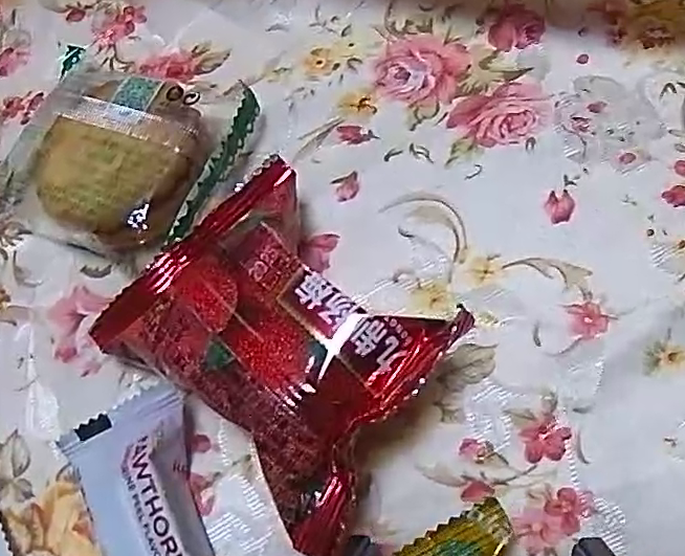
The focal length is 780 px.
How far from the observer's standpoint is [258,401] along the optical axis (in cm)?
15.8

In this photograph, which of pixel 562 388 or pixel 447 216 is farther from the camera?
pixel 447 216

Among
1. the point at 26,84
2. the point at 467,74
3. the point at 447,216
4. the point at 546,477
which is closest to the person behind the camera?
the point at 546,477

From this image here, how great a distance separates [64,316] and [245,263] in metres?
0.07

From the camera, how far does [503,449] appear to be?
0.577ft

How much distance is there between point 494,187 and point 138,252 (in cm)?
10.1

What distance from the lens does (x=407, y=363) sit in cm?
15.9

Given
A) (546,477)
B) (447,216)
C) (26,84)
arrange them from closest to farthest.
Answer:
1. (546,477)
2. (447,216)
3. (26,84)

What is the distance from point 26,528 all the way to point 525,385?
135 millimetres

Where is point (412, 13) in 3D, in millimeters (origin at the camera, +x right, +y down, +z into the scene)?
(19, -83, 235)

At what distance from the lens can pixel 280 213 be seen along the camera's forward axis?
0.19 meters

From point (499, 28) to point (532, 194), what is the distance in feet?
0.20

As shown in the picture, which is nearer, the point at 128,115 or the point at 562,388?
the point at 562,388

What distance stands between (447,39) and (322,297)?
0.364 ft

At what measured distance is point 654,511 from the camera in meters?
0.16

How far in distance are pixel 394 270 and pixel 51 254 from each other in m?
0.10

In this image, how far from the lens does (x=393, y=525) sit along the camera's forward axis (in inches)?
6.83

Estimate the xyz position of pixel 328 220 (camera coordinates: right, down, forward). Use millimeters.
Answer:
(-4, -15, 210)

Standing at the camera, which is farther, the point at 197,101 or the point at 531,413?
the point at 197,101

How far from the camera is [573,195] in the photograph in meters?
0.20

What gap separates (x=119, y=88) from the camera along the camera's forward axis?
0.22 m

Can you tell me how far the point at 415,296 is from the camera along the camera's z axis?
19.6 cm

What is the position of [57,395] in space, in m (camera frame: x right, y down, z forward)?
(-0.079, 0.030, 0.204)
